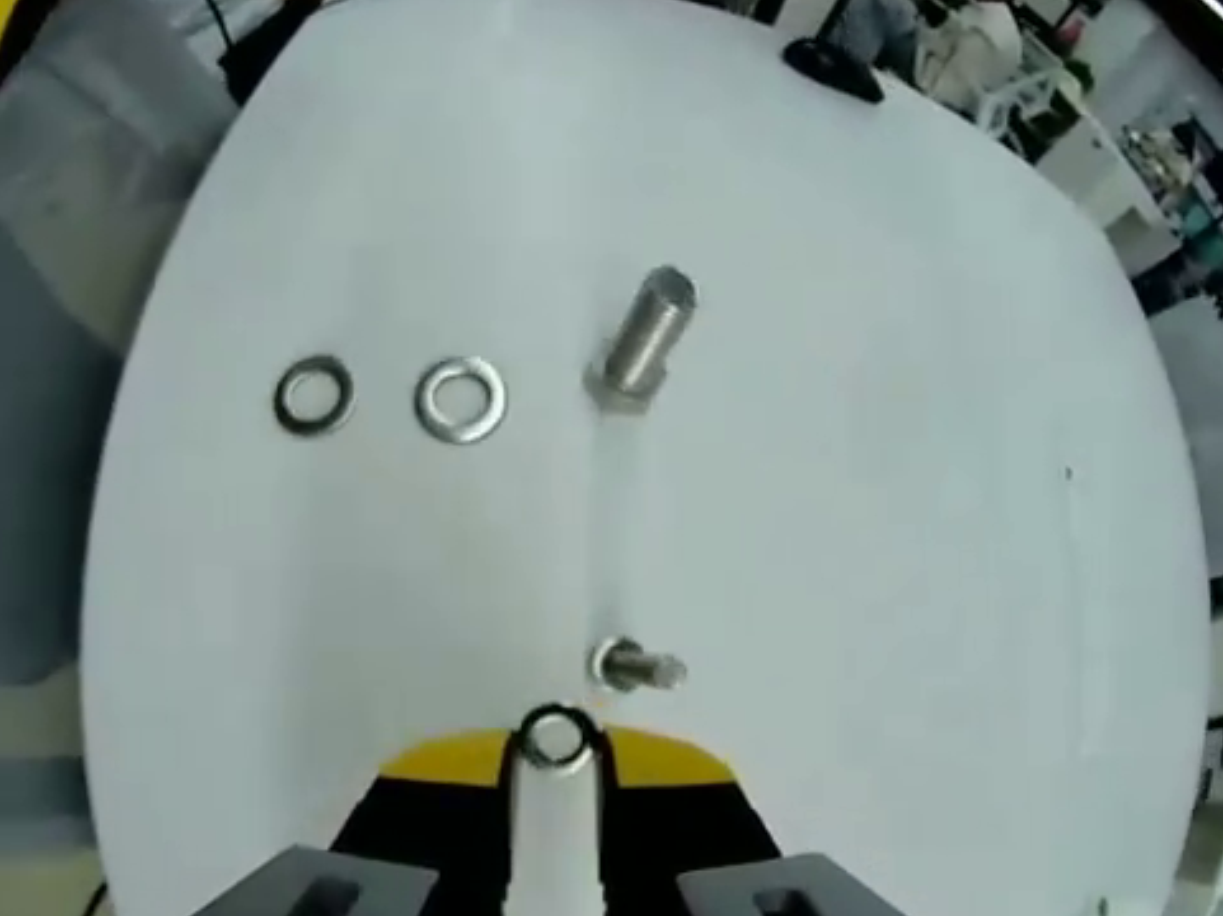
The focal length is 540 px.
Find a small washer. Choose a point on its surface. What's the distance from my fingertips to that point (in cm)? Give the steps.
Where the fingertips would meet: at (555, 740), depth ≈ 12.5 cm
Small washer: at (461, 367), depth ≈ 20.9 cm
Forward = object depth − fingertip depth = 20.9 − 12.5 = 8.4 cm
Right of the fingertips ≈ -3.5 cm
Down from the fingertips ≈ -11.2 cm
Distance = √(forward² + right² + down²) = √(8.4² + (-3.5)² + (-11.2)²) = 14.4 cm
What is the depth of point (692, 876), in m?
0.060
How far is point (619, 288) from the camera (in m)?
0.229
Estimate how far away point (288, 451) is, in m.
0.194
